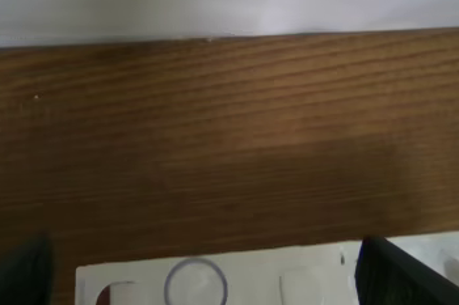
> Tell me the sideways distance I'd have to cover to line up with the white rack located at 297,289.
The lateral shift required before the jaws line up with the white rack located at 297,289 is 31 millimeters to the right.
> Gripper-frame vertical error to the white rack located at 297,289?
In the end effector frame, the vertical misalignment between the approach axis and the white rack located at 297,289 is 48 millimeters down.
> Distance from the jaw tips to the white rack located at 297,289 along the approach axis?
Ignoring sideways offset, the white rack located at 297,289 is ahead of the fingertips along the gripper's axis by 33 millimeters.
